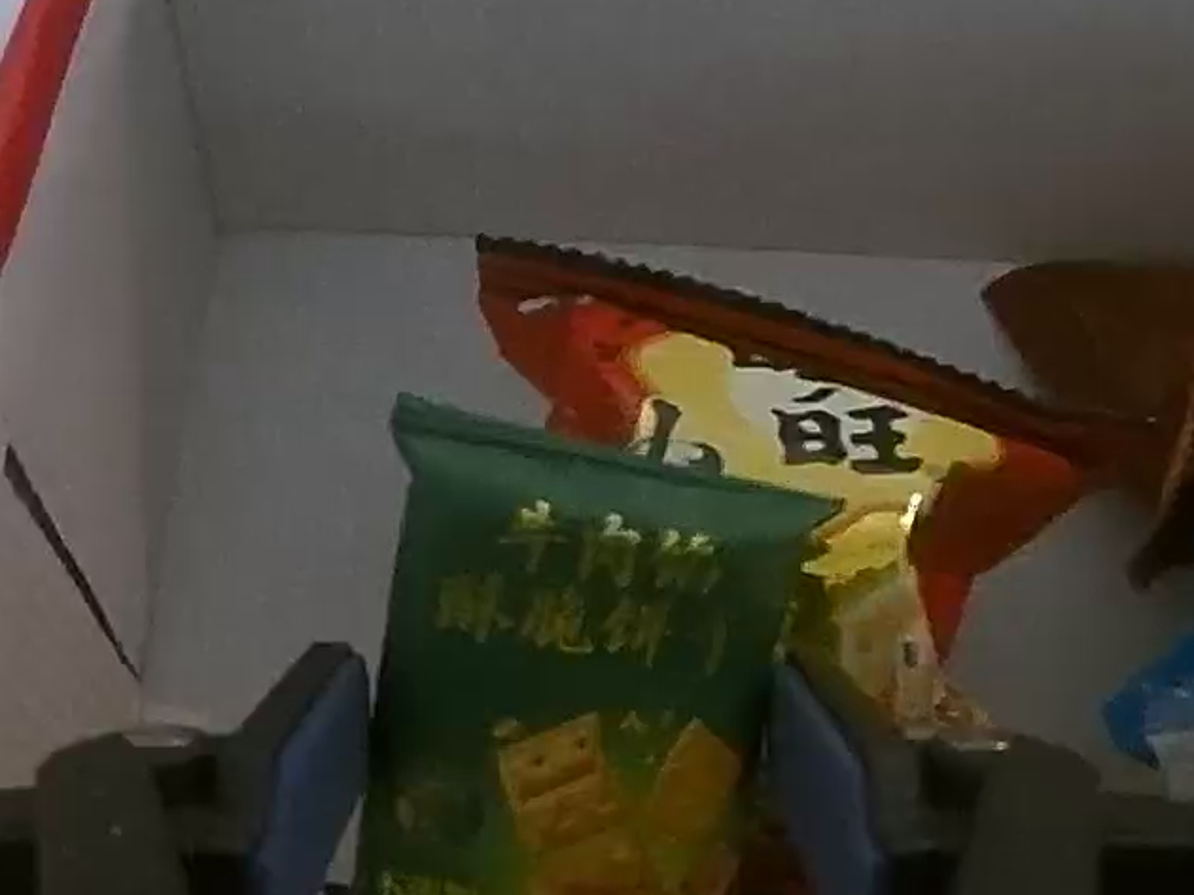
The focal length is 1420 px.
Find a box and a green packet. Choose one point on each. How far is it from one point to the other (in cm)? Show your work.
Box: at (810, 46), depth ≈ 24.2 cm
Green packet: at (589, 610), depth ≈ 13.8 cm
Offset in the image plane ≈ 8.8 cm
Depth offset = 24.2 − 13.8 = 10.4 cm
Total distance = √(offset in the image plane² + depth offset²) = √(8.8² + 10.4²) = 13.6 cm
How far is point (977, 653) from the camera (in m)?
0.224
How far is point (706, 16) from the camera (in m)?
0.237
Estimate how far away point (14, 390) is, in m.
0.161
